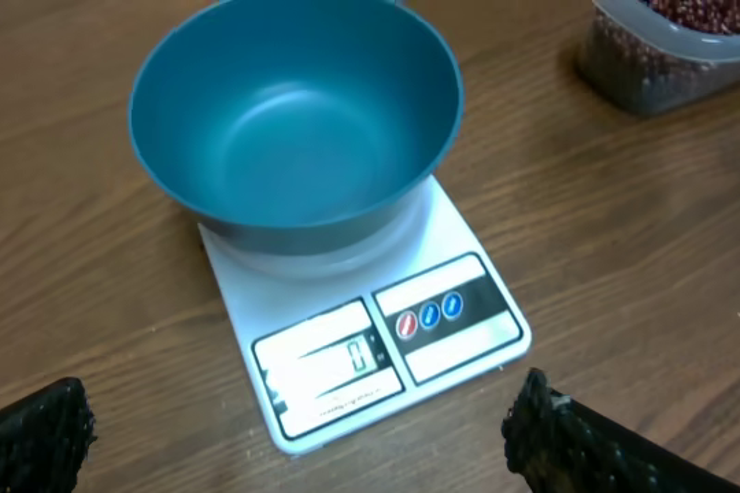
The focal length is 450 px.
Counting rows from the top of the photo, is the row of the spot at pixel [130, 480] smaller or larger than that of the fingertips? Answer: larger
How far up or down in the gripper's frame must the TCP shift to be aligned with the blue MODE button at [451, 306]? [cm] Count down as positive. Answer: 6.7
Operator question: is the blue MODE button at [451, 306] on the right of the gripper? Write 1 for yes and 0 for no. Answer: 1
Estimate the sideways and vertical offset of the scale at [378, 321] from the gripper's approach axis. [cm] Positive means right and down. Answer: [3.9, 7.3]
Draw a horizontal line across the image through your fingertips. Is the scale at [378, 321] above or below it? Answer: above
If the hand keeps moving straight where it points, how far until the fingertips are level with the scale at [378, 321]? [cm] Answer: 13.3
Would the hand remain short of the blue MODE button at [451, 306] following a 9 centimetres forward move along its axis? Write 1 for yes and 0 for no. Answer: 1
